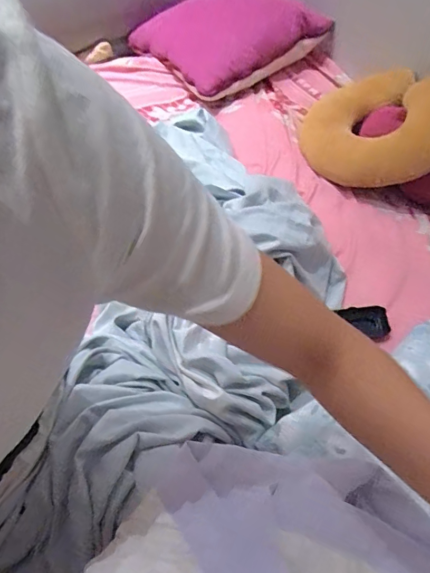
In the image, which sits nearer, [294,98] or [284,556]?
[284,556]

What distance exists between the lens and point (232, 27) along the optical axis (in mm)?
1043

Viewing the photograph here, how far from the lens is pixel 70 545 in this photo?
0.418m

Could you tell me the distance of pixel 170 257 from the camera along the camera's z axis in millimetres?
229

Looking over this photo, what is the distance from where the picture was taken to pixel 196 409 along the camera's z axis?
1.571 feet

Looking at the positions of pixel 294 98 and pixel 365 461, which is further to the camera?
pixel 294 98

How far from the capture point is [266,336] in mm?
313

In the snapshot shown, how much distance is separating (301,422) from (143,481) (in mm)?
195

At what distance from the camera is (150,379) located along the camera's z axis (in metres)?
0.500

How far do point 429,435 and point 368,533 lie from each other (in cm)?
17.7

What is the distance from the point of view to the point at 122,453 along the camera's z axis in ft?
1.425

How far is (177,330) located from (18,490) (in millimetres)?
250

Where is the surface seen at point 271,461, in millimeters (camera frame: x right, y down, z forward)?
(61, 188, 428)

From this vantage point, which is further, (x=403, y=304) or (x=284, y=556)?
(x=403, y=304)

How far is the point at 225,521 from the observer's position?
1.207 ft

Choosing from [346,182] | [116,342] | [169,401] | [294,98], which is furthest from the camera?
[294,98]

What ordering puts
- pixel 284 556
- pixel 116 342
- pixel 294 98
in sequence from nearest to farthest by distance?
pixel 284 556 → pixel 116 342 → pixel 294 98

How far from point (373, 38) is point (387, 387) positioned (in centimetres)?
109.5

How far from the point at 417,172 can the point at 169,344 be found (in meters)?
0.578

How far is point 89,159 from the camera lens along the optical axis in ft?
0.647

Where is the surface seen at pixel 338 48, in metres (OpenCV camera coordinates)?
(0.328, -0.617, 1.181)

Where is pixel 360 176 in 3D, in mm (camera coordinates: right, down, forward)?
(271, -199, 802)

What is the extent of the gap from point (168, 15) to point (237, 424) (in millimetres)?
990
